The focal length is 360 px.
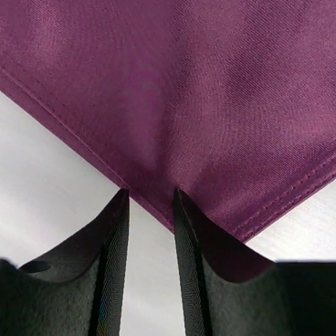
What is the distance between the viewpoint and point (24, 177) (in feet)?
0.564

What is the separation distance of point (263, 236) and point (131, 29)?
97 mm

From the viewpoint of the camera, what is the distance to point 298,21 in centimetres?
11.1

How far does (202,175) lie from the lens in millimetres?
140

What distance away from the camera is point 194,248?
0.089 m

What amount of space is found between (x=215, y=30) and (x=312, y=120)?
0.150ft

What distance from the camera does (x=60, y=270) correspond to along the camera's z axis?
0.233 feet

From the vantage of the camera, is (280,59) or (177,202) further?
(177,202)

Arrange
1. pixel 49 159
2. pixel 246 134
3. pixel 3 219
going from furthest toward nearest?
pixel 3 219 → pixel 49 159 → pixel 246 134

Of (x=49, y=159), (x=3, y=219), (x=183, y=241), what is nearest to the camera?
(x=183, y=241)

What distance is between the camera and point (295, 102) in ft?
0.404

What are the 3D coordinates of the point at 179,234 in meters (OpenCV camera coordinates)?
(0.004, 0.023, 0.128)

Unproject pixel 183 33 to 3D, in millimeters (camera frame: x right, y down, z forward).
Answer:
(5, -45, 119)

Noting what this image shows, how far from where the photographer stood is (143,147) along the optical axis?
140 millimetres

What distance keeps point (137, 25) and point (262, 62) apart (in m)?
0.044

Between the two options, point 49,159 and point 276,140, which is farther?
point 49,159

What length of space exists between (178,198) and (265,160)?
35 millimetres

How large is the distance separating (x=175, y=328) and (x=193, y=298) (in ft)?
0.420

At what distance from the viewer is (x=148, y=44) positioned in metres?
0.122

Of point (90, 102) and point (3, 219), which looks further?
point (3, 219)

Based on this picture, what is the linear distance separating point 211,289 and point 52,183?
0.130 meters

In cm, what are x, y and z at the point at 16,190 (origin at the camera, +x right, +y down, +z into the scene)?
(-7.5, 1.1, 17.7)

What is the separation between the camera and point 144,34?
121 millimetres
